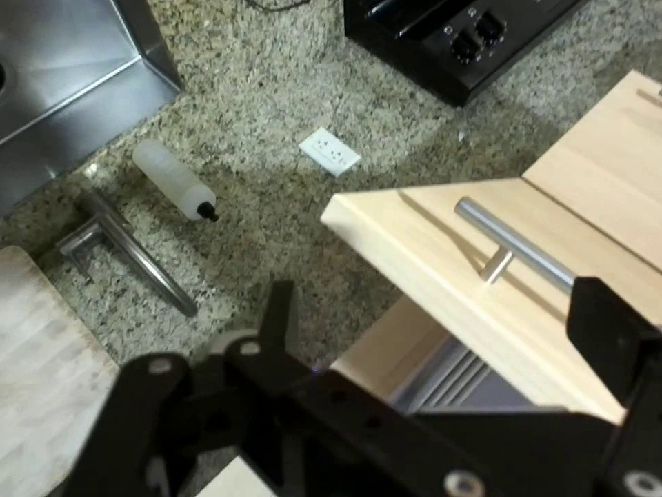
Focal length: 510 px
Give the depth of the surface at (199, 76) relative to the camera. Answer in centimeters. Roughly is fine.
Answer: 92 cm
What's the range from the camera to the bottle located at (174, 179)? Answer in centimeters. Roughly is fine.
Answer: 89 cm
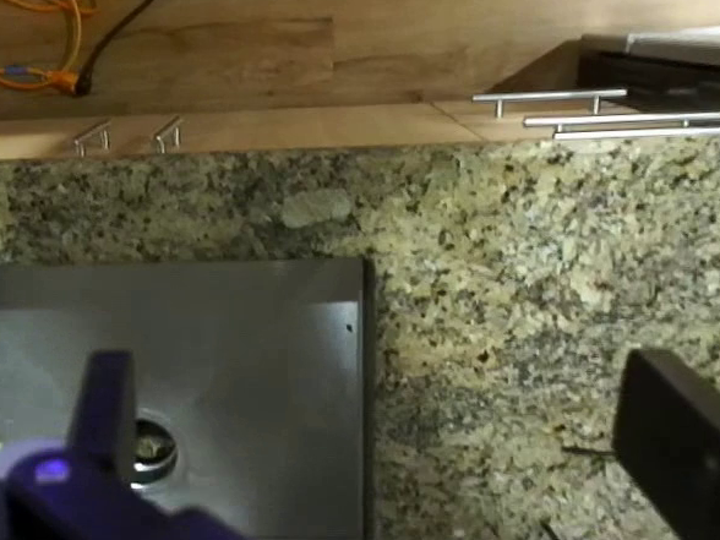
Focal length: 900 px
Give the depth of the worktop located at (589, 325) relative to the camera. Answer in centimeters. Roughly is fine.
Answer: 82 cm
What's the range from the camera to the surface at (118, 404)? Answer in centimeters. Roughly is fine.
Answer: 13 cm
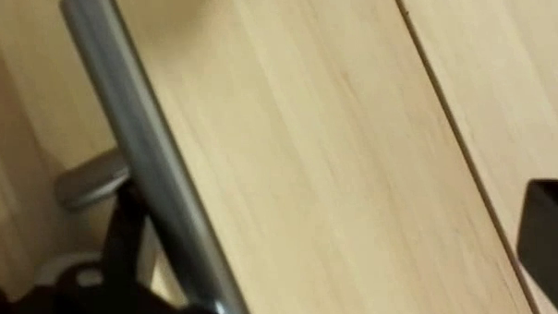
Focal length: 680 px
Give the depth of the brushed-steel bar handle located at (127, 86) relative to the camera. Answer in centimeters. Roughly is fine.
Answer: 13 cm
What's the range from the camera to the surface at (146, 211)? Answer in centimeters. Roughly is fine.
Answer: 14 cm
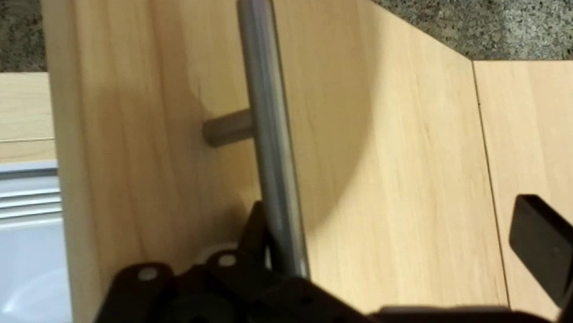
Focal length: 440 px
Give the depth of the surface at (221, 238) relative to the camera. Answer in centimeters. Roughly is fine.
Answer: 15 cm
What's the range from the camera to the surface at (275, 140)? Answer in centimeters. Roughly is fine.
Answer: 14 cm
